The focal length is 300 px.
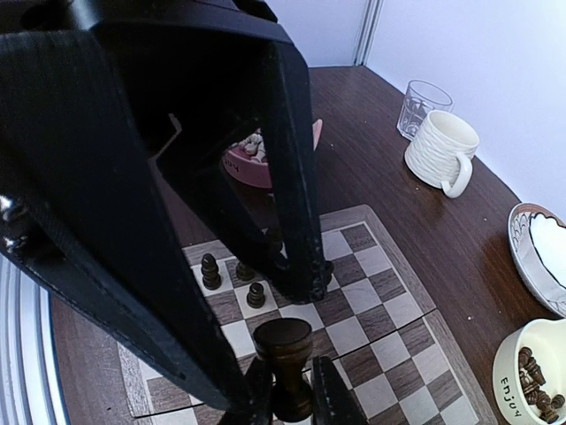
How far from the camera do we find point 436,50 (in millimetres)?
534

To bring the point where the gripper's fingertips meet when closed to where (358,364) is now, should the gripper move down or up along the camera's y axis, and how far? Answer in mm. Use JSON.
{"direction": "down", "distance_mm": 73}

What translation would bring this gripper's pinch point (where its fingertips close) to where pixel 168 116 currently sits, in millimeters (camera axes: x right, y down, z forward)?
(-44, -88, 6)

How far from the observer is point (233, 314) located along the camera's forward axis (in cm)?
23.8

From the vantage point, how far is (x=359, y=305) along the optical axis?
0.257 meters

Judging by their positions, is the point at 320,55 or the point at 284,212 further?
the point at 320,55

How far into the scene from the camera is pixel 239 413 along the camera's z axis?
0.198ft

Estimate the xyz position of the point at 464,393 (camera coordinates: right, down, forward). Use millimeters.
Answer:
(161, 167, 205)

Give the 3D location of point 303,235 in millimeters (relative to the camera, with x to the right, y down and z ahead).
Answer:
(5, 7, 88)

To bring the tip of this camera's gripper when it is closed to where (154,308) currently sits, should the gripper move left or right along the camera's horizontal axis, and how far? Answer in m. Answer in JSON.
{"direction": "left", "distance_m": 0.022}

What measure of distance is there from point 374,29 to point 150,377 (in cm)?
83.6

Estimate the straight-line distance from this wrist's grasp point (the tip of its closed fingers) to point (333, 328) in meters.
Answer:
0.160

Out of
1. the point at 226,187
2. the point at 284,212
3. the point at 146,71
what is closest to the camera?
the point at 146,71

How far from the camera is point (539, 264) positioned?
278 mm

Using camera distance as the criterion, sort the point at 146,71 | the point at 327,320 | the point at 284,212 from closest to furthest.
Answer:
the point at 146,71, the point at 284,212, the point at 327,320

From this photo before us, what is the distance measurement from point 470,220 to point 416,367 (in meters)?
0.257

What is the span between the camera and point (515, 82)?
0.404 m

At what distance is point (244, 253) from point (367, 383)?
0.183 meters

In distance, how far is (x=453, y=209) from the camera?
394mm

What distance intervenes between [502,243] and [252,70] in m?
0.445

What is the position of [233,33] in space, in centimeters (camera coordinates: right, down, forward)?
(-1.2, -4.0, 6.0)

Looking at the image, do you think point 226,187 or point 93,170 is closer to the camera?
point 93,170

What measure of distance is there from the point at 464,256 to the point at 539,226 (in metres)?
0.152

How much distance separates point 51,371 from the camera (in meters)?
0.189

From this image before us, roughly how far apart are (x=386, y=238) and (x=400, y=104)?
15.78 inches

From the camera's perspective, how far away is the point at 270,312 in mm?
244

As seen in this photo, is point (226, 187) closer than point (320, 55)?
Yes
